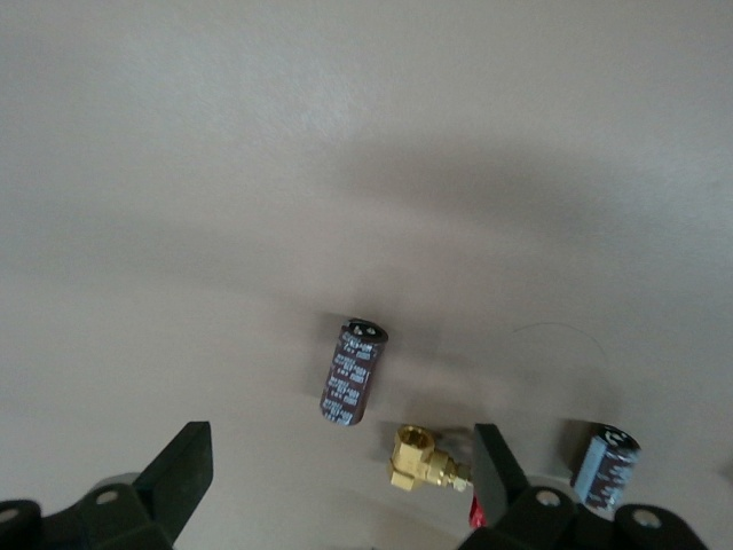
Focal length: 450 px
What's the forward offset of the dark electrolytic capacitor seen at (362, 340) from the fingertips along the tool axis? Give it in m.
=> 0.098 m
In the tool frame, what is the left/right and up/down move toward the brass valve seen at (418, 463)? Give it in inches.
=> 1.6 in to the right / 2.7 in down
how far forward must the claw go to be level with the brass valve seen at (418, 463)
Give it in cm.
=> 11.9 cm
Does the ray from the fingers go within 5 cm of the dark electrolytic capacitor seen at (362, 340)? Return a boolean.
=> True
